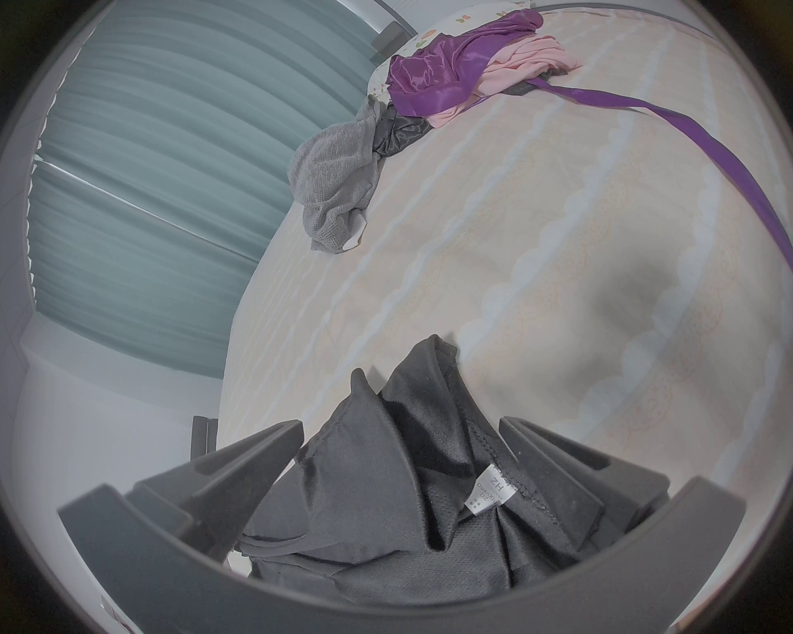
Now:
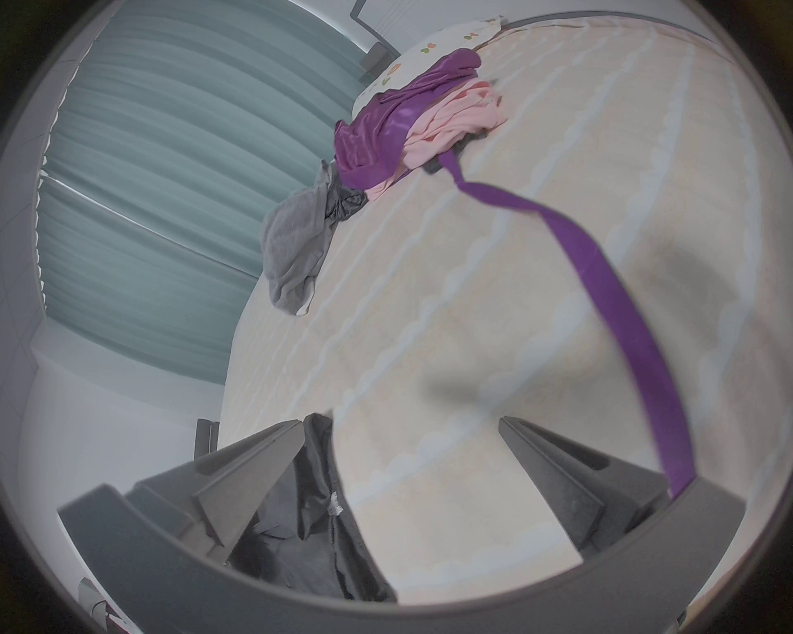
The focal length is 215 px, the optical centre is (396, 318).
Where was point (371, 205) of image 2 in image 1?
[439, 129]
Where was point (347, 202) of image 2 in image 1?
[402, 131]
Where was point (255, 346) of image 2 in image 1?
[268, 317]
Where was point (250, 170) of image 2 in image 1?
[256, 146]
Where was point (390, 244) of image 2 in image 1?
[496, 143]
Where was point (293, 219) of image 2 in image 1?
[339, 146]
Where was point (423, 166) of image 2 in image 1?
[504, 92]
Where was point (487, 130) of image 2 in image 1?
[567, 69]
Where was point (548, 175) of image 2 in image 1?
[644, 98]
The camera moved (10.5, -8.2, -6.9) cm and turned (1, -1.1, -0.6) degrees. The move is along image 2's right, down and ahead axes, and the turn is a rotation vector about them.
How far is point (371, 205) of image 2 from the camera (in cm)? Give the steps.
Same point in image 1: (439, 129)
Lens distortion: too large to triangulate
Depth: about 30.7 cm
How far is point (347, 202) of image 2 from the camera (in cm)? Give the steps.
Same point in image 1: (402, 131)
Lens distortion: too large to triangulate
Depth: about 34.0 cm
